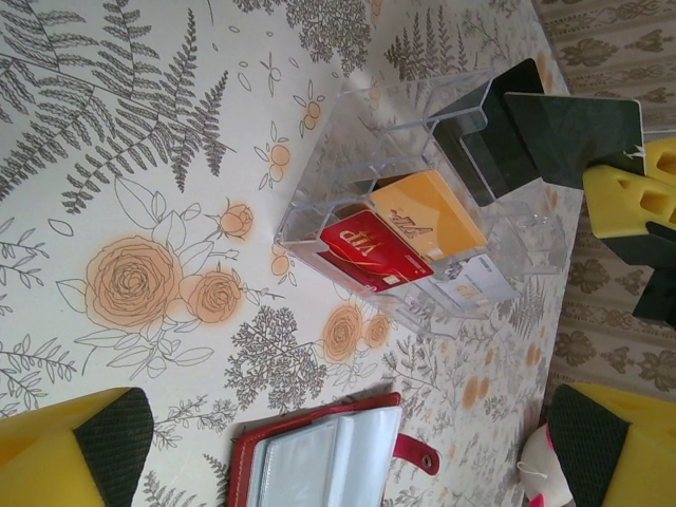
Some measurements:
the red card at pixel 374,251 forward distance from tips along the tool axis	15.1cm.
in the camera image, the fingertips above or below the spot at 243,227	Below.
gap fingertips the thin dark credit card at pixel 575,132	17.0cm.
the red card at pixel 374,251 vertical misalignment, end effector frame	Down by 3.4cm.
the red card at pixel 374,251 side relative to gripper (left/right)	Right.
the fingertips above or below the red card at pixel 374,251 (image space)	Below.
